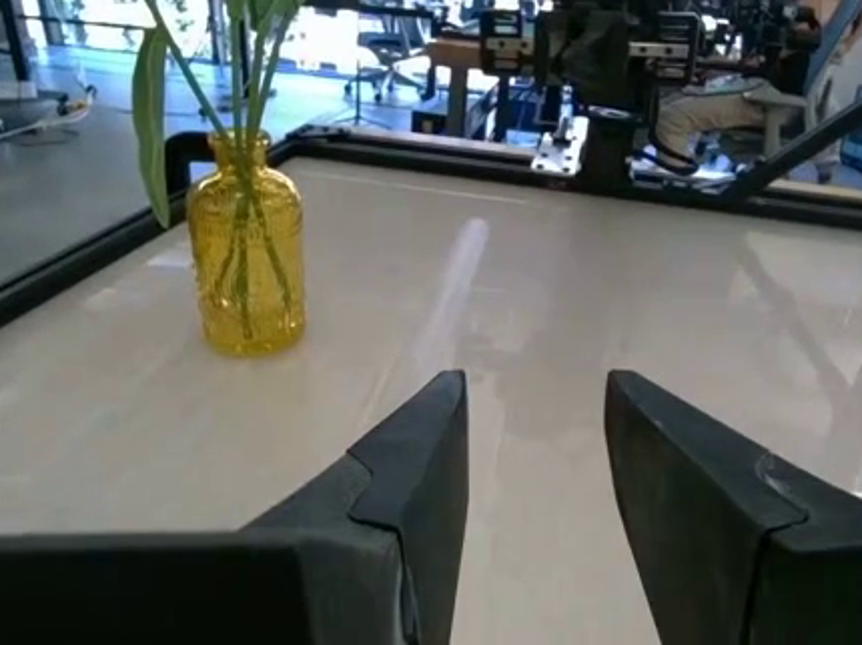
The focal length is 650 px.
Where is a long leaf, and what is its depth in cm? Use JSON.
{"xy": [153, 55], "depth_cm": 34.4}
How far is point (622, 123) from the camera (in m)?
0.70
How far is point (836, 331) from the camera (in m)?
0.50
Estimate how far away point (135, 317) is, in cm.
42.8
